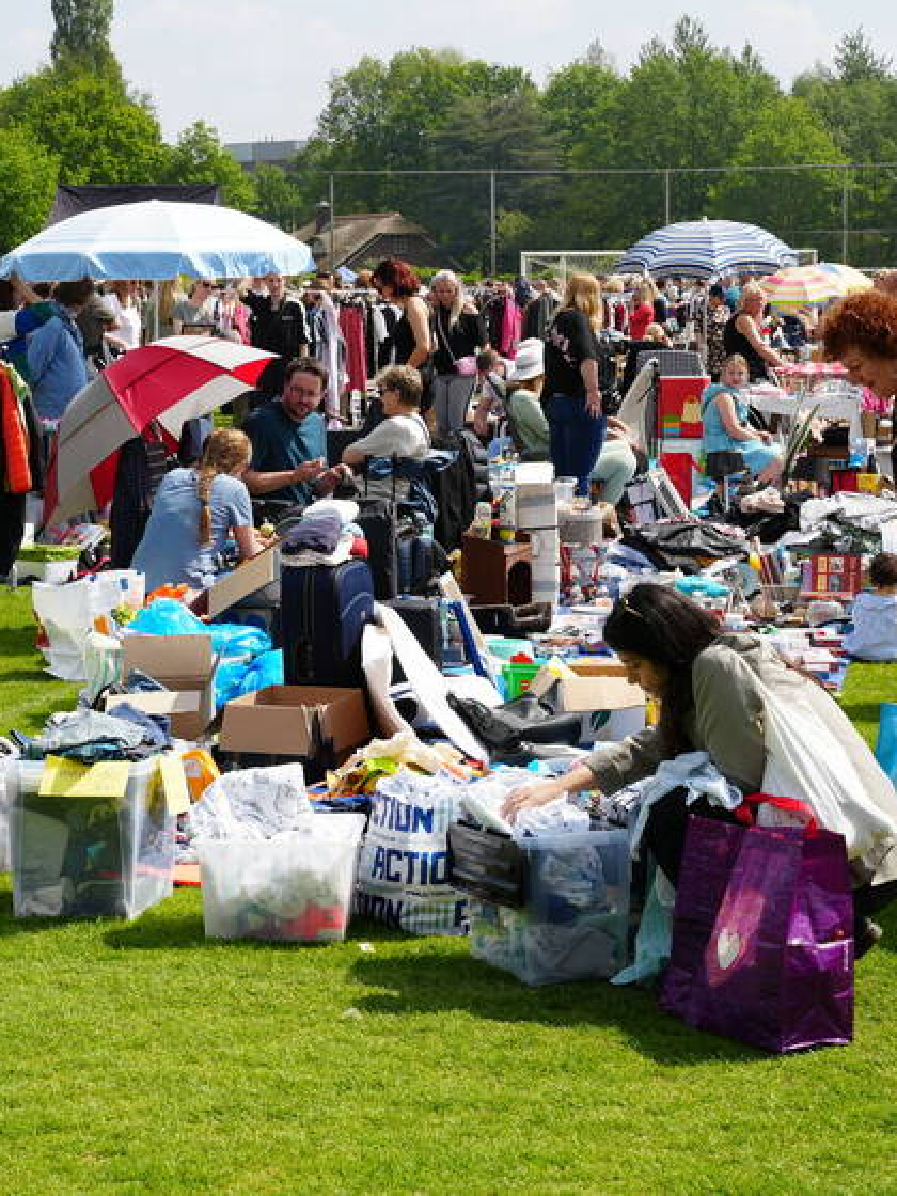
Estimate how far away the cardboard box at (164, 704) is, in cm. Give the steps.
Endpoints: (109, 703), (211, 706)
Actual size ≈ 34.7 cm
Size in the image = √((211 - 109)² + (706 - 703)²) = 102 px
Focal length ≈ 2010 px
Distance from the camera = focal length · actual size / size in the image = 2010 · 34.7 / 102 = 683.8 cm
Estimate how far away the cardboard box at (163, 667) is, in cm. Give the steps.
Endpoints: (121, 662), (216, 663)
Actual size ≈ 33.2 cm
Size in the image = √((216 - 121)² + (663 - 662)²) = 95 px
Distance from the camera = focal length · actual size / size in the image = 2010 · 33.2 / 95 = 702.4 cm
